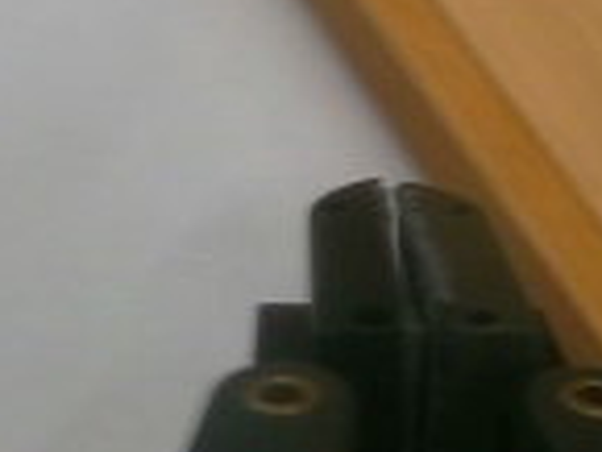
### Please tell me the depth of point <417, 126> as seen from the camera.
Roughly 14.2 centimetres

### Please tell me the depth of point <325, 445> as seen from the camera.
Roughly 6.7 centimetres

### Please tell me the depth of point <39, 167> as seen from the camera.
Roughly 15.2 centimetres

